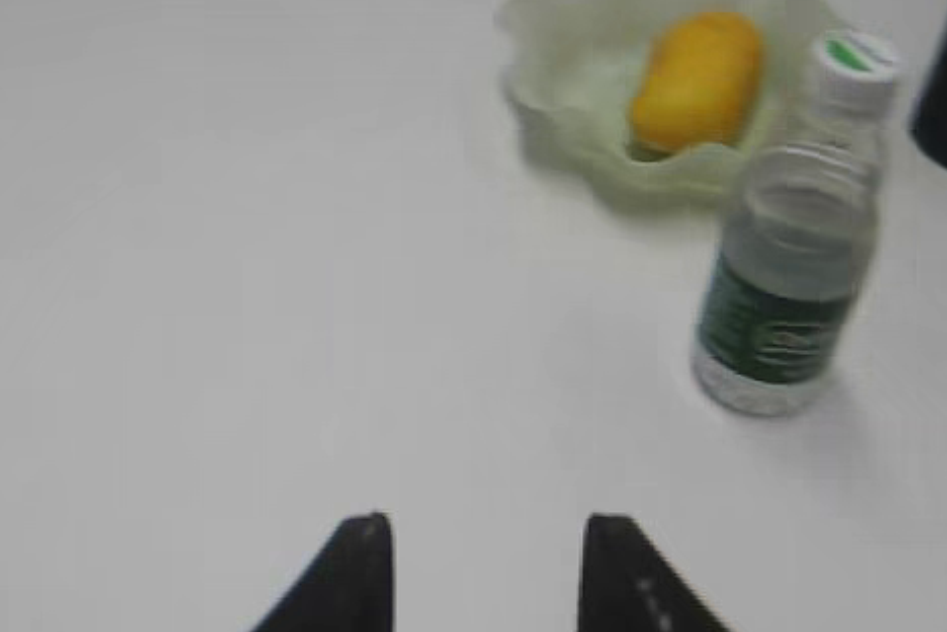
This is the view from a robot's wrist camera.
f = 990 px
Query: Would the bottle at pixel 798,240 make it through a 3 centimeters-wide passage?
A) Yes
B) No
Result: B) No
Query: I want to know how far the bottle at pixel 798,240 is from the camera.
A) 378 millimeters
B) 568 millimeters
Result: A) 378 millimeters
